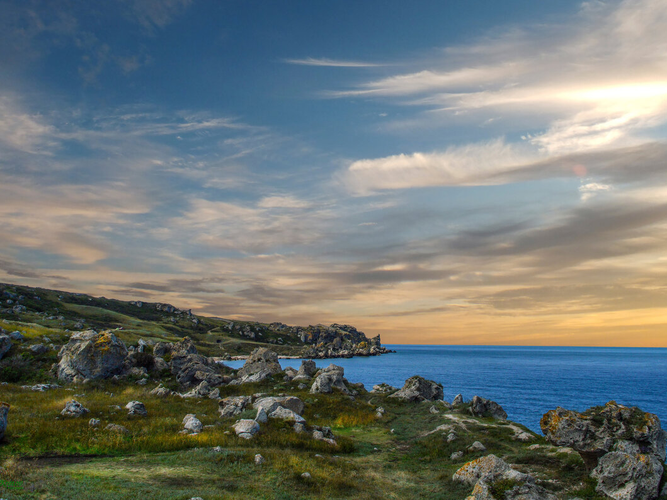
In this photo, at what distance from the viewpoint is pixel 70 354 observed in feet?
164

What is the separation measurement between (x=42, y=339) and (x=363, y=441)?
2422 inches

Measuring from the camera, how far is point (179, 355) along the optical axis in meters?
63.0

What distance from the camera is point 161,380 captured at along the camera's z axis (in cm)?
5768

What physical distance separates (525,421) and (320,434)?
5649 cm

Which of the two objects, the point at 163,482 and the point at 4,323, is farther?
the point at 4,323

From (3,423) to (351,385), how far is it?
4656cm

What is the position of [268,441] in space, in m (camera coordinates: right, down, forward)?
(-4.62, 13.61, 25.97)

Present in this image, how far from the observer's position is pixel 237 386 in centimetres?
5245

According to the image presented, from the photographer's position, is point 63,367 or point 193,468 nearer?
point 193,468

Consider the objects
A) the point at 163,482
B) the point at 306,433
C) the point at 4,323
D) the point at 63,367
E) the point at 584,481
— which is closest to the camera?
the point at 163,482

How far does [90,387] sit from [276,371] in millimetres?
28935

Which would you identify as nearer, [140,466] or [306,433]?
[140,466]

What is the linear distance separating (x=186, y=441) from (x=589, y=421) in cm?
2505

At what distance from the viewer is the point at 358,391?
58.0 meters

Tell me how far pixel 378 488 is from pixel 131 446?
15.6 m

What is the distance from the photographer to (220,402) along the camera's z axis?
40.5m

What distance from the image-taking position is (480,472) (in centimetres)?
2081

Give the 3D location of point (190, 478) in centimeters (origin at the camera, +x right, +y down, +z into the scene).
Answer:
(-699, 1123, 1779)

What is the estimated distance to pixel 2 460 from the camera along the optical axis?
18039 mm

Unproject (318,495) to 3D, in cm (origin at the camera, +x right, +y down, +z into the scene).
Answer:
(-76, 1198, 1791)

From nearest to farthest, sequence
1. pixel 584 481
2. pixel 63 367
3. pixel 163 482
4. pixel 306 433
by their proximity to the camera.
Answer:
1. pixel 163 482
2. pixel 584 481
3. pixel 306 433
4. pixel 63 367

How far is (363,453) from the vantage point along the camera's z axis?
28.4 meters
